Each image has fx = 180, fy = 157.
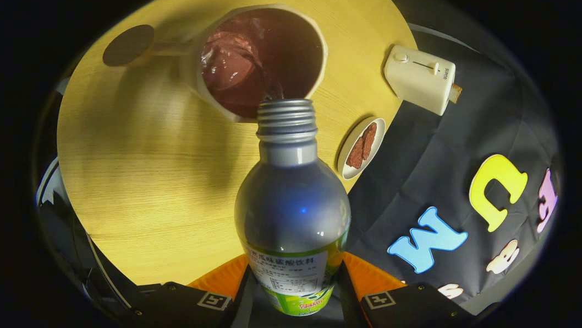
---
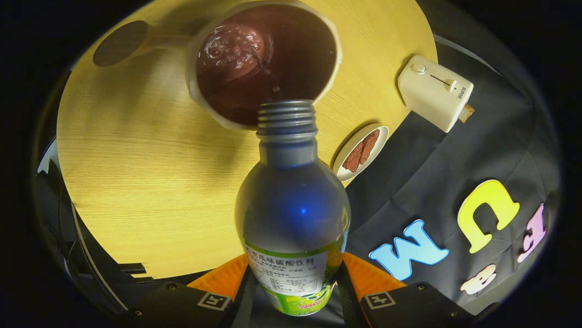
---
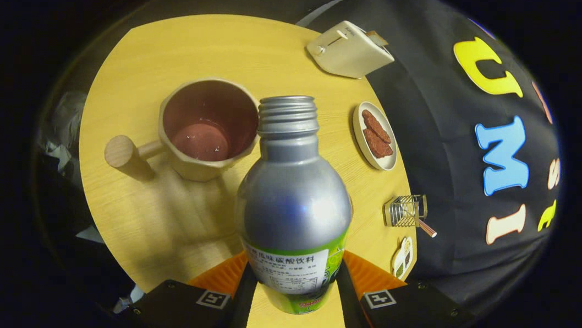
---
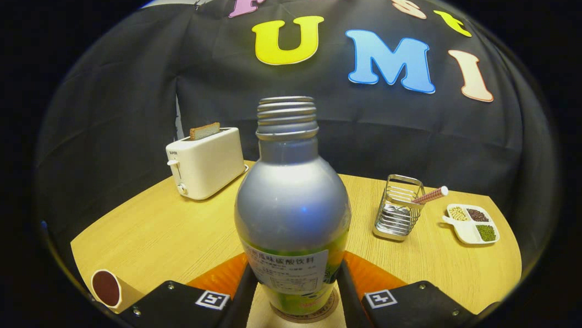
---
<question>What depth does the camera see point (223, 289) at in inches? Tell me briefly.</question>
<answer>Around 2.9in.</answer>
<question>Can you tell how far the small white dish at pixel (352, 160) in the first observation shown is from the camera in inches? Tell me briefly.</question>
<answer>Roughly 17.6in.</answer>
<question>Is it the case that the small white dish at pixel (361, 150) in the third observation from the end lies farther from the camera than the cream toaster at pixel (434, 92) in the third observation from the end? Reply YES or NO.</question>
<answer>YES</answer>
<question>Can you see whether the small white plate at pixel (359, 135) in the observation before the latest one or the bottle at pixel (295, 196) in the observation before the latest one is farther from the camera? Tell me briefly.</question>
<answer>It would be the small white plate.</answer>
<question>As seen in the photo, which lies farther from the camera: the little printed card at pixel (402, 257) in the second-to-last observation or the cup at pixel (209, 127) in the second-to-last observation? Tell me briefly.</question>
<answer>My answer is the little printed card.</answer>
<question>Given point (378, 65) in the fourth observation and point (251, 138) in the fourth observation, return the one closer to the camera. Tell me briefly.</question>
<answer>Point (378, 65) in the fourth observation is in front.</answer>
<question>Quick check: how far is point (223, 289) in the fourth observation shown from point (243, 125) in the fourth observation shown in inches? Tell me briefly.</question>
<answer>Just about 29.8in.</answer>
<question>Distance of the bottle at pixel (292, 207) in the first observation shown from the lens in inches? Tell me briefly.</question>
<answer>About 2.8in from the camera.</answer>
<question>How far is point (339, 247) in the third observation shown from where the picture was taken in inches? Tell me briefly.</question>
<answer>Estimated at 3.2in.</answer>
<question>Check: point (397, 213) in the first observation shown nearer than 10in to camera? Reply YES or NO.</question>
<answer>NO</answer>
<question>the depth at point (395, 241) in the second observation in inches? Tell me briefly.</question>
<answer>The camera is 24.6in from point (395, 241) in the second observation.</answer>
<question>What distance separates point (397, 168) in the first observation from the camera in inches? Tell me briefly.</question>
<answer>25.4in or so.</answer>
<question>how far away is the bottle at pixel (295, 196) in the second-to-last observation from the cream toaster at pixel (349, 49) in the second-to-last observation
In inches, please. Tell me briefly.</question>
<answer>16.4in</answer>
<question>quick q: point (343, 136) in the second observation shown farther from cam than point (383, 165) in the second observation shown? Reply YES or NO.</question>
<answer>NO</answer>
